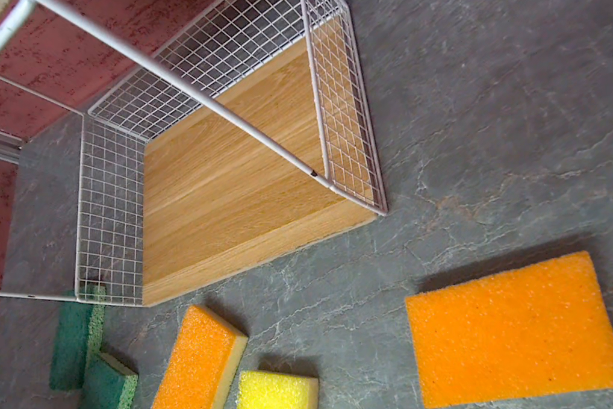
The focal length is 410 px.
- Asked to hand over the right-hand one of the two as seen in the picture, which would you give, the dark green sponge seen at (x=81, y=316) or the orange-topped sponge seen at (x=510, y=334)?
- the orange-topped sponge
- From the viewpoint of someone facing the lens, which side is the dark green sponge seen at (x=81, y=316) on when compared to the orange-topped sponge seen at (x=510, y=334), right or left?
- right
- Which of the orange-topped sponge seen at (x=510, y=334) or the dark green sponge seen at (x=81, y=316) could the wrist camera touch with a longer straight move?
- the dark green sponge
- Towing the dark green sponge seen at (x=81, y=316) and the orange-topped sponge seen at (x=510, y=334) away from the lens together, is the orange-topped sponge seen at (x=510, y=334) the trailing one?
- yes
